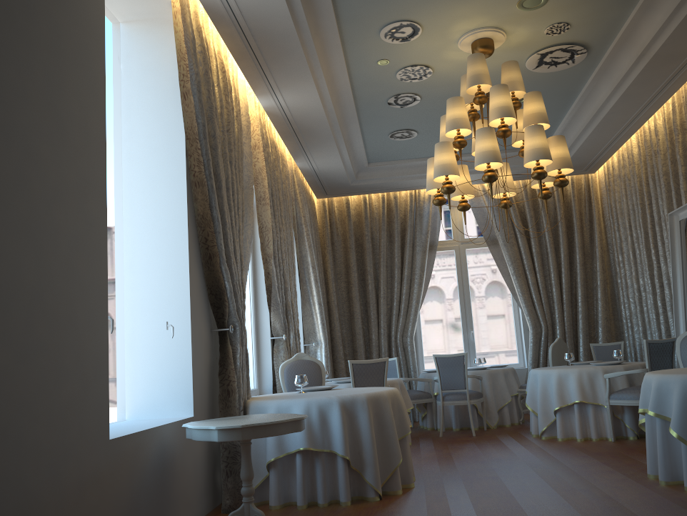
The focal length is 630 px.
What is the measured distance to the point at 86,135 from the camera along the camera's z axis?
11.5ft

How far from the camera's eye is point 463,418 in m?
9.26

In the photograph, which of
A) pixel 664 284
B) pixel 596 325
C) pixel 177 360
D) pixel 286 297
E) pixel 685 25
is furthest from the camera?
pixel 596 325

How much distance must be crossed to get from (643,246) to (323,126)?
5094 millimetres

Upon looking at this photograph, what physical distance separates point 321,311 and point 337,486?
16.3 feet

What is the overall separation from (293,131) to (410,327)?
14.2 ft

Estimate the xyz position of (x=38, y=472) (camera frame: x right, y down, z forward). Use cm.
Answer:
(-135, 95, 281)

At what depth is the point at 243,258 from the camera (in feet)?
19.3

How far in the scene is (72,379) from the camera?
315 centimetres

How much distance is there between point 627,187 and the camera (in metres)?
9.88

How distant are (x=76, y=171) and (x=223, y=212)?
6.82 ft

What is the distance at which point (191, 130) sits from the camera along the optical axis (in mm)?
5110

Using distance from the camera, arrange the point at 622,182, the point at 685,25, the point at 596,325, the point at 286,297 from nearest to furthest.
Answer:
1. the point at 685,25
2. the point at 286,297
3. the point at 622,182
4. the point at 596,325

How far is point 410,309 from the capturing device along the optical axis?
432 inches

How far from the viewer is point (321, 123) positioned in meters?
7.95

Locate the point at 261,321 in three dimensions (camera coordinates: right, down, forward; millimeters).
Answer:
(-1010, 783, 7762)

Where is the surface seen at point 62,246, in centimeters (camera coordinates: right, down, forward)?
(-140, -5, 317)

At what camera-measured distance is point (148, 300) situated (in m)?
5.00

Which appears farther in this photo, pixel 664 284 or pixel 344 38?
pixel 664 284

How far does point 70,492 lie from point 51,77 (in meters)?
2.05

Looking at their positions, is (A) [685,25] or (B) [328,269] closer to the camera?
(A) [685,25]

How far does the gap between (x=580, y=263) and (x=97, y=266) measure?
30.0 ft

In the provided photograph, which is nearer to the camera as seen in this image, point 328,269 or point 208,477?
point 208,477
